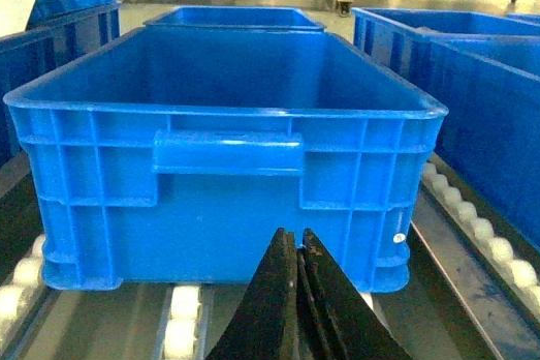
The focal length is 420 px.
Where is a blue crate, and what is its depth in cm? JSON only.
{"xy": [181, 140], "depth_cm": 27.8}
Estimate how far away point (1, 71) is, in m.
0.525
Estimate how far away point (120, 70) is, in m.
0.532
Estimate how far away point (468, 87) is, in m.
0.551
